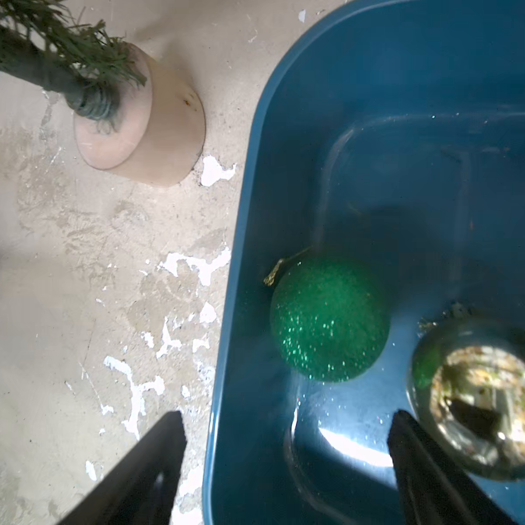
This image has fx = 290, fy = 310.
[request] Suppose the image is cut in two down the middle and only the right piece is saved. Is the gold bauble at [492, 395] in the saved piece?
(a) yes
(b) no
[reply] (a)
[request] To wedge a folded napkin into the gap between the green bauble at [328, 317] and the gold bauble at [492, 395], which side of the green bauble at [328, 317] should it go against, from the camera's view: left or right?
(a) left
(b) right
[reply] (b)
